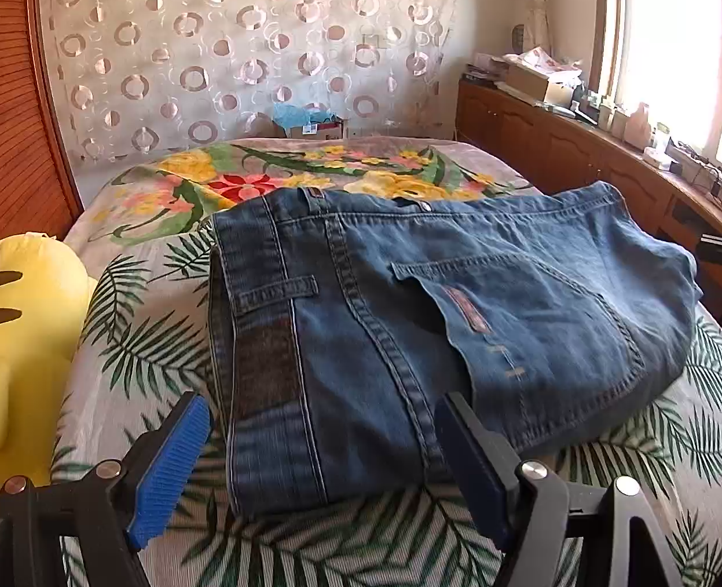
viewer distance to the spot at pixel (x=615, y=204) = 16.5 inches
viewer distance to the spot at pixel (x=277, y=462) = 5.5 inches
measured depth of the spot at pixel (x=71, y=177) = 31.4 inches
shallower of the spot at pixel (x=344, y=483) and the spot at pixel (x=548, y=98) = the spot at pixel (x=344, y=483)
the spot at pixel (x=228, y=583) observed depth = 4.4 inches
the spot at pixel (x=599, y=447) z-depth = 7.1 inches
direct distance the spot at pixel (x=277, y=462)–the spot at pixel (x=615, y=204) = 21.2 inches
